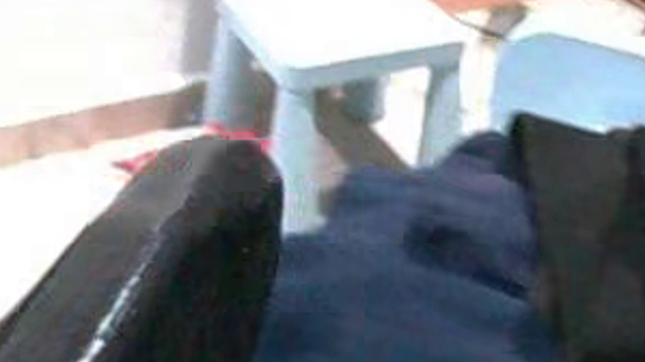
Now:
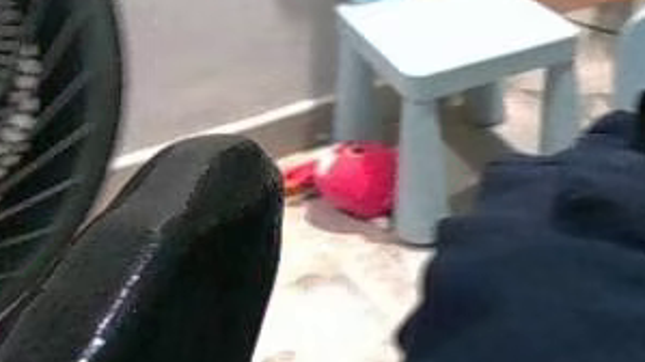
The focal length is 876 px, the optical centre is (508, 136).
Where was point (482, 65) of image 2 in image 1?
[363, 60]
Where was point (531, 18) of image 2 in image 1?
[420, 15]
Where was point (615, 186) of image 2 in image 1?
[476, 215]
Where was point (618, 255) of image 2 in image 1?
[470, 291]
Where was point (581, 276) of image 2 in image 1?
[429, 312]
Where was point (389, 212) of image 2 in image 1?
hidden
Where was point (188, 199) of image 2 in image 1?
on the gripper
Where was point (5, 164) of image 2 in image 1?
out of view
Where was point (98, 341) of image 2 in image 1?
on the gripper
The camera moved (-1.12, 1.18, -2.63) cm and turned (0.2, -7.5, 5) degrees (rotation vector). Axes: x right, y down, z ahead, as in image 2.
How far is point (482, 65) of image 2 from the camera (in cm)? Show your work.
In image 1: (363, 60)
Lens distortion: small
Corrected for the turn = (363, 60) rotated by (-0.2, 7.5, -5) degrees = (473, 72)
Parallax in x = 473 − 482 = -9 px, too small to triangulate
Estimated depth ≈ 125.2 cm
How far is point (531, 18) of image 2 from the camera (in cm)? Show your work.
In image 1: (420, 15)
Lens distortion: small
Corrected for the turn = (420, 15) rotated by (-0.2, 7.5, -5) degrees = (525, 22)
Parallax in x = 525 − 531 = -6 px, too small to triangulate
Estimated depth ≈ 137.1 cm
